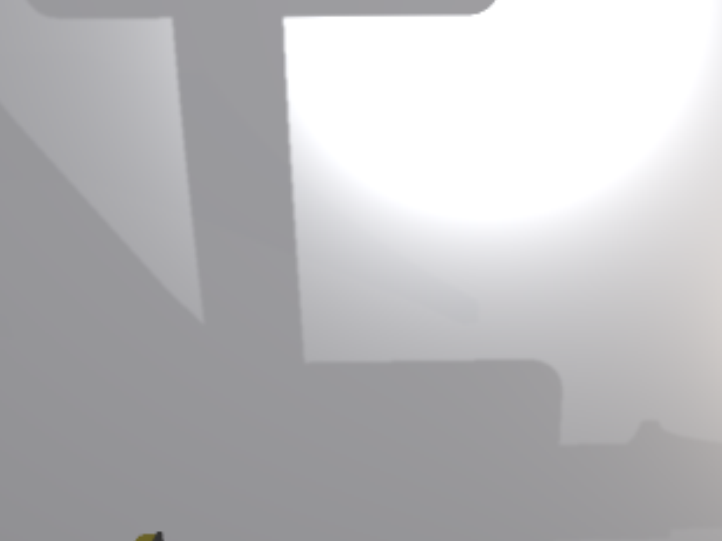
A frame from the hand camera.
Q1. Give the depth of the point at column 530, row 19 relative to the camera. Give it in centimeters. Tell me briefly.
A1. That's 17.7 cm.

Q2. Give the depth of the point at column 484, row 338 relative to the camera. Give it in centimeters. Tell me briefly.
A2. That's 19.8 cm.

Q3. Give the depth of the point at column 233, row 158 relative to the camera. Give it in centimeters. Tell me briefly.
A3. That's 18.8 cm.

